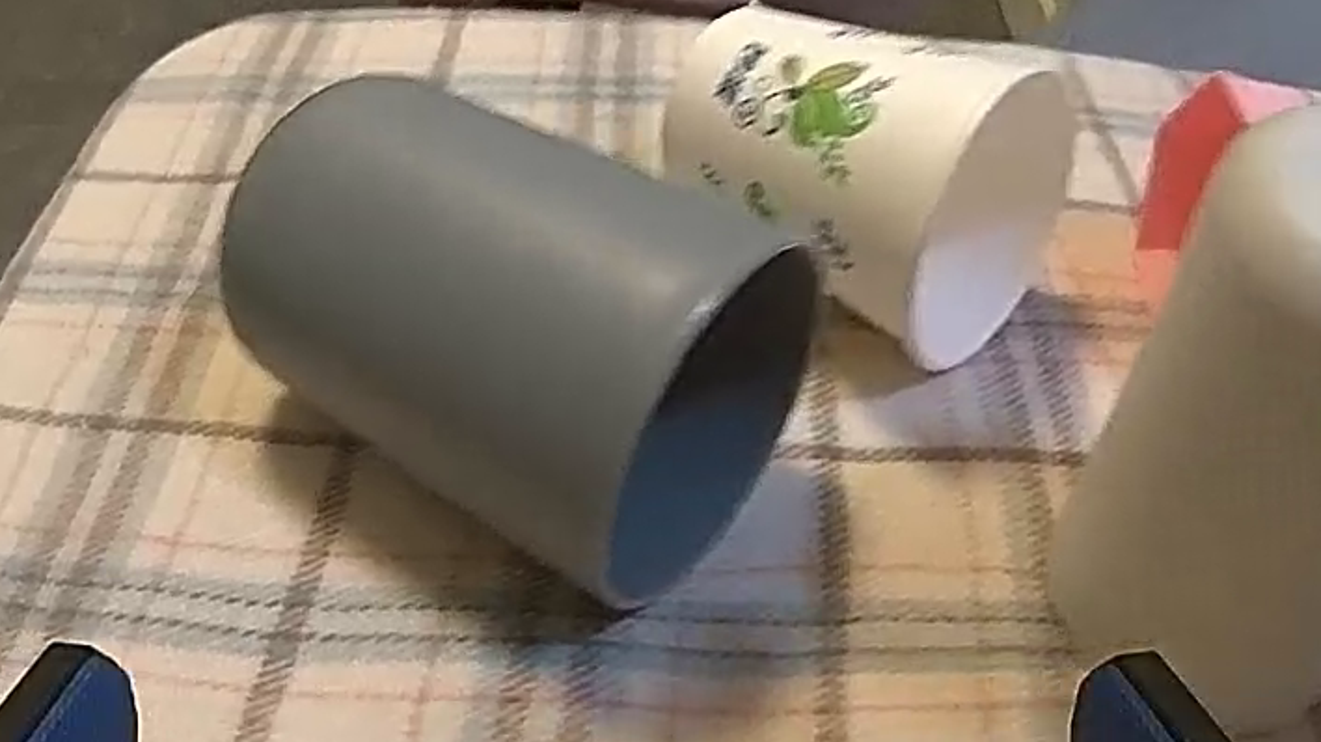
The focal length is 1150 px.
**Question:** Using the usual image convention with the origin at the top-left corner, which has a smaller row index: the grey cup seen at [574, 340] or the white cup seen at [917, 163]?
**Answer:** the white cup

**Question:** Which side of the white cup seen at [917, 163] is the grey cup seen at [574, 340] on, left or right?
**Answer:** left

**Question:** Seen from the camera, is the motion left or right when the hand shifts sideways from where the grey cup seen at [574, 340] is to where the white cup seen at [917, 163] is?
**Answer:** right

